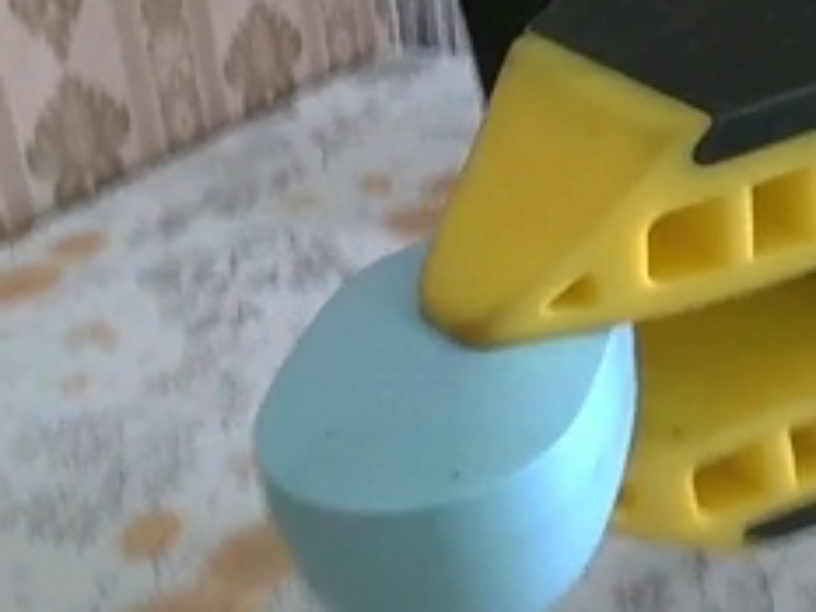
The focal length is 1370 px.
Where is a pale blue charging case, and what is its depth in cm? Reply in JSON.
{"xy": [443, 477], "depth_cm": 14.1}
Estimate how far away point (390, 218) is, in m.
0.64
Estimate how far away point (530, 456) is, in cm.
14.2
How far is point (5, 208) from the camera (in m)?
0.66
